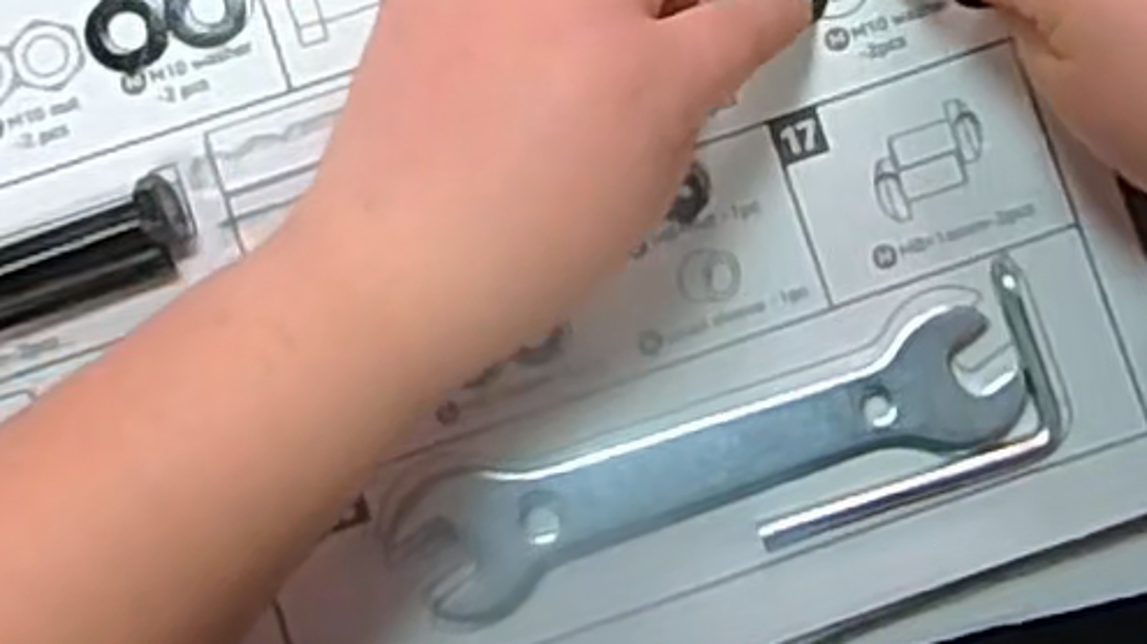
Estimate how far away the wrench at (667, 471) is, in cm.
35.3
